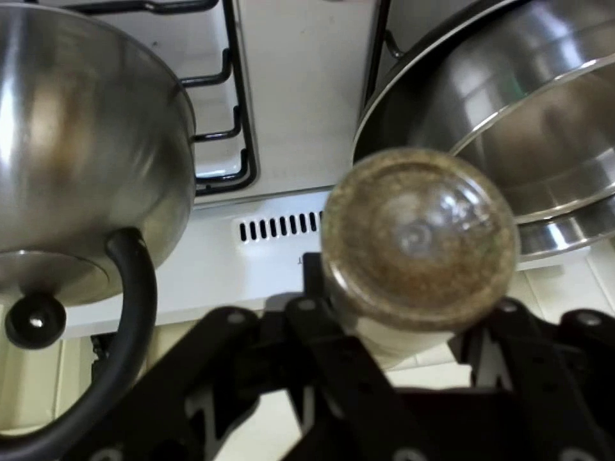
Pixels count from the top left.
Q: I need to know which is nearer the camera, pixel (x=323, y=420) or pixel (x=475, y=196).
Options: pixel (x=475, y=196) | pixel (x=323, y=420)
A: pixel (x=323, y=420)
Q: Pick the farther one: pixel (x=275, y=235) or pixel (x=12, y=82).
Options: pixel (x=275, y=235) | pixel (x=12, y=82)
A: pixel (x=275, y=235)
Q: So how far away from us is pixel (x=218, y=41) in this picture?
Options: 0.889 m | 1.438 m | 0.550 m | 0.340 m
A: 0.340 m
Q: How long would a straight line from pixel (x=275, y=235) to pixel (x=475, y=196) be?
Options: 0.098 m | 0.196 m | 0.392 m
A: 0.392 m
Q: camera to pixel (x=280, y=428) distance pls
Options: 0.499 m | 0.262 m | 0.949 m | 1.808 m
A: 0.499 m
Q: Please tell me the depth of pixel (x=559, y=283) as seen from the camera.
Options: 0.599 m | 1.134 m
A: 0.599 m
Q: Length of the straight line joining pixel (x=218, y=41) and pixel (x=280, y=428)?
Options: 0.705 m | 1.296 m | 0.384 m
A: 0.384 m
